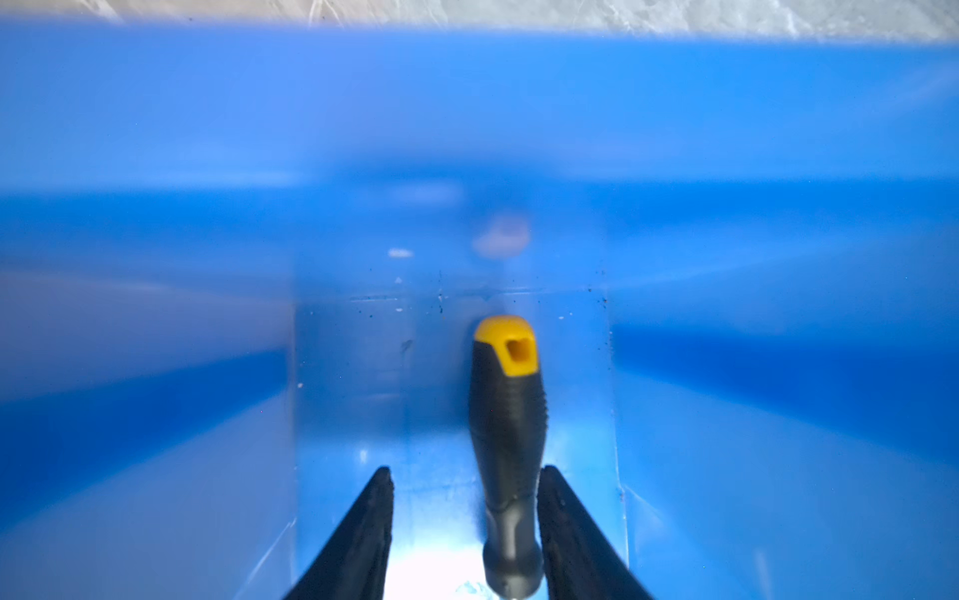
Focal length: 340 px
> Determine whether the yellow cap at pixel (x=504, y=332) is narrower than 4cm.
yep
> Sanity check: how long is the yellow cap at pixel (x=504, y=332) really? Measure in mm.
23mm
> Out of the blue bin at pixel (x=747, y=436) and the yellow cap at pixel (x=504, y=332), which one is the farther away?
the yellow cap
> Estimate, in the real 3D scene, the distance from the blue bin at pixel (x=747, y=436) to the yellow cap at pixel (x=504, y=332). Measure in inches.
2.7in
